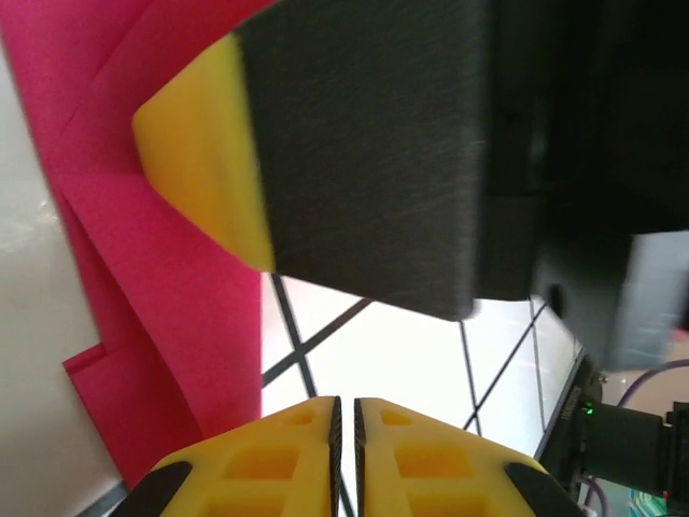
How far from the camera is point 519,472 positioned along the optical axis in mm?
61

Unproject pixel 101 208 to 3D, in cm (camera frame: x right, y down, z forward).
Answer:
(-4.9, -1.1, 8.6)

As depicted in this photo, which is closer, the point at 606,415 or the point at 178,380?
the point at 178,380

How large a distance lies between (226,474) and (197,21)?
0.097 metres

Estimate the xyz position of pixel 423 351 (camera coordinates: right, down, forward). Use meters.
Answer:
(0.035, 0.040, 0.186)

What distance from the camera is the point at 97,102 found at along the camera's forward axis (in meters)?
0.085

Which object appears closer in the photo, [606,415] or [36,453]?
[36,453]

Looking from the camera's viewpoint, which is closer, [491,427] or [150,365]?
[150,365]

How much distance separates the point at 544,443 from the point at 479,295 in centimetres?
30.4

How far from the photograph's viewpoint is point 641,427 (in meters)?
0.336

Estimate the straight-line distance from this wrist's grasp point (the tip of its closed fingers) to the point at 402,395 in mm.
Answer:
86

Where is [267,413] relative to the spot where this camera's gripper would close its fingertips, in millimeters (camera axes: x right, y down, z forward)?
(-23, 9, 28)

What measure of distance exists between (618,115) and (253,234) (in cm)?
5.7

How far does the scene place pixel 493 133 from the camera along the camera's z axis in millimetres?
66

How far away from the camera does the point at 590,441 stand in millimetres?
349

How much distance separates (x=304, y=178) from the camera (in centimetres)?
6.3

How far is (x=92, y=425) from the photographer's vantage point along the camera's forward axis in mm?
87

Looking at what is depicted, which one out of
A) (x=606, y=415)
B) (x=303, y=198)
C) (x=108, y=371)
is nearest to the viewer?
(x=303, y=198)

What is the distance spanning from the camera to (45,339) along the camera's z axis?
0.263ft

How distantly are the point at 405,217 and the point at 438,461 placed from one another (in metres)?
0.041

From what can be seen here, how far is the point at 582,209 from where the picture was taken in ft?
0.223

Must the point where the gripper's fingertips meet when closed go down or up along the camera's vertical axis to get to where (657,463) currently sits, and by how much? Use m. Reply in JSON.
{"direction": "down", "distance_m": 0.119}

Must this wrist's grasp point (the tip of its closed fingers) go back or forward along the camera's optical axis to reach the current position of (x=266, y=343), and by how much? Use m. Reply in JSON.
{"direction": "forward", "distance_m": 0.027}

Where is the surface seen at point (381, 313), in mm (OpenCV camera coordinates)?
(15, 20, 162)

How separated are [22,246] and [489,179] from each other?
83 millimetres

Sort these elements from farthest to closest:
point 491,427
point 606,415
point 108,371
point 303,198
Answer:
point 606,415
point 491,427
point 108,371
point 303,198
